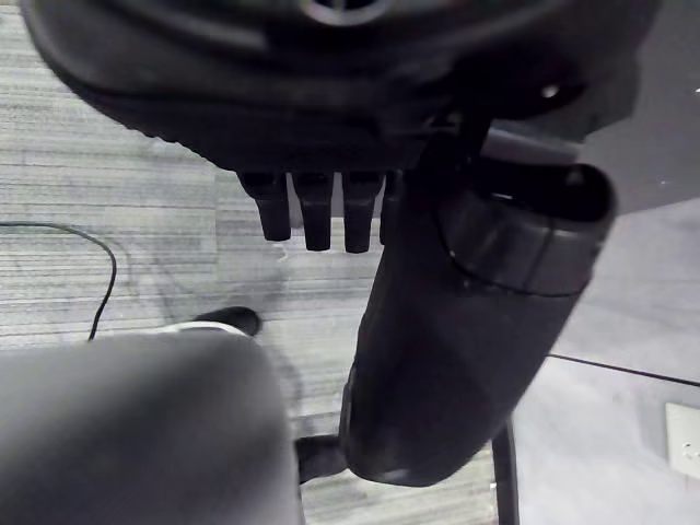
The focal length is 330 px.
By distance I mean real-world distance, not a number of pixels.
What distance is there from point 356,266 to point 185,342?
1.757ft

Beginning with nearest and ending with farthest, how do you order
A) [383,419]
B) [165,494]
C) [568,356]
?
[383,419], [165,494], [568,356]

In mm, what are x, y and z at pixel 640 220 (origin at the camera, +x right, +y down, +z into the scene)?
(380, -75, 467)

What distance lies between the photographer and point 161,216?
0.570 meters

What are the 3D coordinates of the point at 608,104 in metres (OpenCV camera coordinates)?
(0.035, -0.024, 0.048)

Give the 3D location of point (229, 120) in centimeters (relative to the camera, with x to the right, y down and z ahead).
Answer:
(-2.2, -2.5, 5.4)

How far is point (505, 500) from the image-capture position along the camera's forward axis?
2.323ft

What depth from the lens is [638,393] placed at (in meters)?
0.475

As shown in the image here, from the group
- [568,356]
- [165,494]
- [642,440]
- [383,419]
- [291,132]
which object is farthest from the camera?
[568,356]

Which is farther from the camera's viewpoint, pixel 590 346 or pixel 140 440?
pixel 590 346

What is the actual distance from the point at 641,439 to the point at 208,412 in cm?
59.8

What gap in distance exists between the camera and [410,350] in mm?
68

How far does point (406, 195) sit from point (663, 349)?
1.810 ft

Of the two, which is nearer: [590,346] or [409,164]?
[409,164]

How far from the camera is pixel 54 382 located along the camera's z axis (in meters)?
0.088

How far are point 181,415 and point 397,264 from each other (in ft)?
0.256

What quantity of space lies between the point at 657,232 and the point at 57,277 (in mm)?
887

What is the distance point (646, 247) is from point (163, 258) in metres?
0.736

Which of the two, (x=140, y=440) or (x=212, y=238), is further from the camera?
(x=212, y=238)

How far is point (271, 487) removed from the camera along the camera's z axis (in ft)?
0.387

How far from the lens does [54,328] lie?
0.527 metres

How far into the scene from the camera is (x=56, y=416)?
79 mm

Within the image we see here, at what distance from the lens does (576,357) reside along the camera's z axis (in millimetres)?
572
